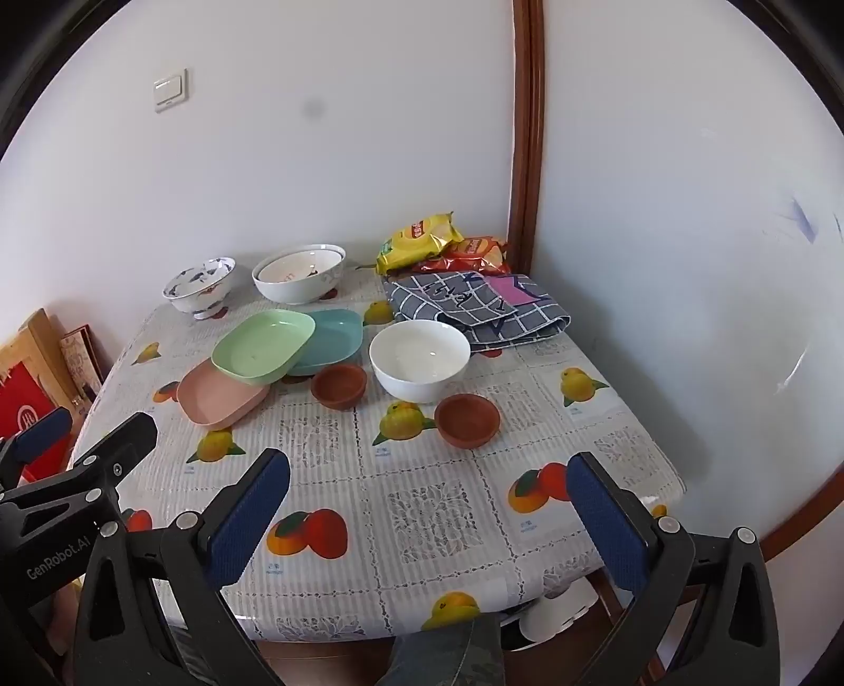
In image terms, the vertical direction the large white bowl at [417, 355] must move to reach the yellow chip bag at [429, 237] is up.
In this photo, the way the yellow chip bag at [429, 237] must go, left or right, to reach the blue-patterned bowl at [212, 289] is left.
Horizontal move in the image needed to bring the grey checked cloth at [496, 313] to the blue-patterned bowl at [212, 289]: left.
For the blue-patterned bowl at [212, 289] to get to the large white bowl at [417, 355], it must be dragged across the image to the right.
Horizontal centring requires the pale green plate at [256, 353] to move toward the right.
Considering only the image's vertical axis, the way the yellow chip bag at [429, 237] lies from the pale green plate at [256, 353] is up.
